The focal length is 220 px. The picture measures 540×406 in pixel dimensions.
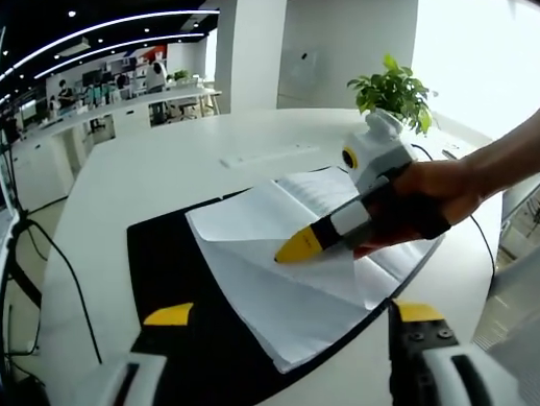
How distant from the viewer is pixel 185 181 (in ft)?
1.519

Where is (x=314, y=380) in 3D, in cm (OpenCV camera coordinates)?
(3.7, 16.9, 15.6)

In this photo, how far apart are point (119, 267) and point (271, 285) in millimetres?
224

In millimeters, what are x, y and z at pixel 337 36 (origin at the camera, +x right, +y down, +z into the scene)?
(862, -2345, 2313)

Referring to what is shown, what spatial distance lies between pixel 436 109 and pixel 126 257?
273.6 cm

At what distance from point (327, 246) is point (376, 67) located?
2843 millimetres

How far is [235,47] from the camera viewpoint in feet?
7.317

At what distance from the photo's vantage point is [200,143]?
66.8cm

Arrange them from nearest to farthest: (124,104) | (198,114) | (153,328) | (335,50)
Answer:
(153,328)
(124,104)
(335,50)
(198,114)

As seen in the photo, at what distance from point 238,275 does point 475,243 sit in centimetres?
46.1

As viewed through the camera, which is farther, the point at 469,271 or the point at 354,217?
the point at 469,271

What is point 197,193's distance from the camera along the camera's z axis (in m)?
0.421

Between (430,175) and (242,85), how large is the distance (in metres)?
2.927

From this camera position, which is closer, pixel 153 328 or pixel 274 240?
pixel 153 328

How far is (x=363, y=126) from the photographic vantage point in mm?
983

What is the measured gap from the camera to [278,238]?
31.6 cm

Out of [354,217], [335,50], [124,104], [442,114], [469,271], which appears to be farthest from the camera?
[335,50]

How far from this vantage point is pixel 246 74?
2542mm

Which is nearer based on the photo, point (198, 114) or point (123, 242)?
point (123, 242)

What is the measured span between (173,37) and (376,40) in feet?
19.944

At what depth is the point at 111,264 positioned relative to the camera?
0.849ft

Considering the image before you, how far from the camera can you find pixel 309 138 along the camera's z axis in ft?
2.411

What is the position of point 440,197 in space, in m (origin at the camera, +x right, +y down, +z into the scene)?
(0.164, -0.006, 0.166)
